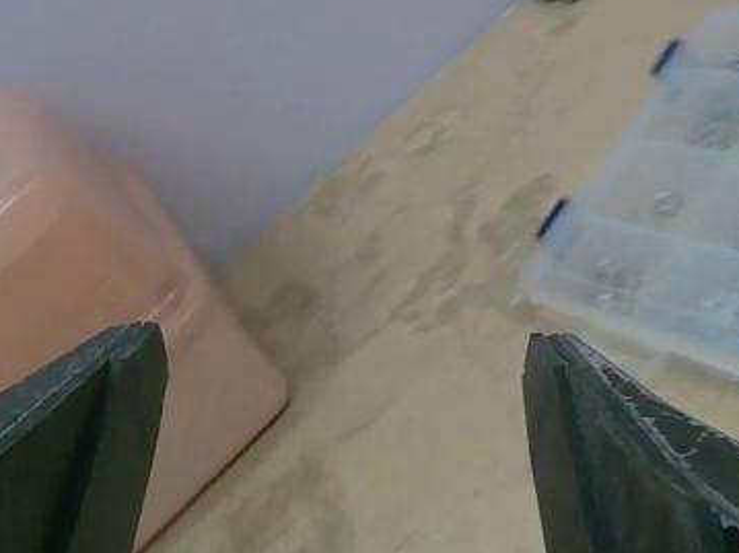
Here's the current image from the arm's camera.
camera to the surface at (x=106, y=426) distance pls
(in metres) 0.120 metres
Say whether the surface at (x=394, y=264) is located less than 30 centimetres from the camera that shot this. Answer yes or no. No
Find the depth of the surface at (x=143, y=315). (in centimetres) 45.4 centimetres
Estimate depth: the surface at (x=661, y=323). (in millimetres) 378 millimetres
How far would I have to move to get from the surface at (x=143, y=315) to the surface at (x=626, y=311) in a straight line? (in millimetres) 237 millimetres
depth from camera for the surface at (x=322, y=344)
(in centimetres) 55.7 centimetres
